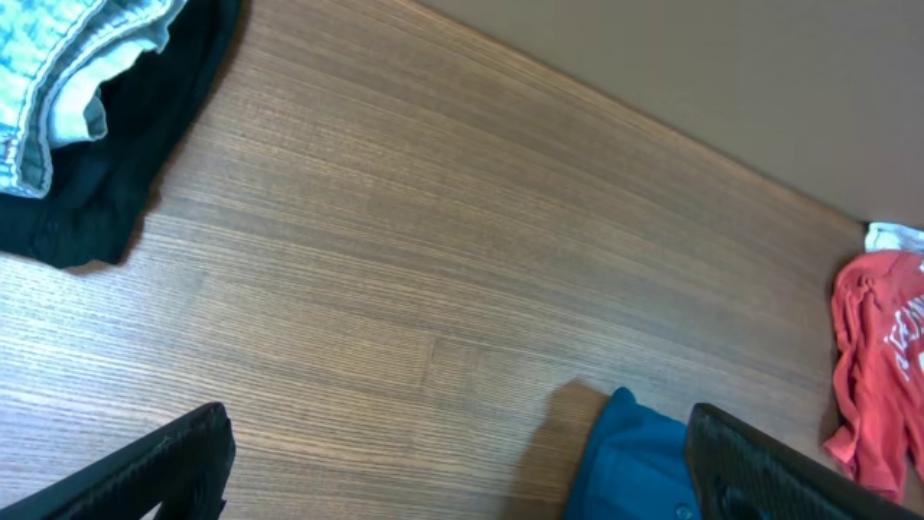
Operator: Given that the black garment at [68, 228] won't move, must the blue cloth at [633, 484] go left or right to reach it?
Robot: left
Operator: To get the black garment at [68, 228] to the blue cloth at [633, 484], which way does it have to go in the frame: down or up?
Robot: down
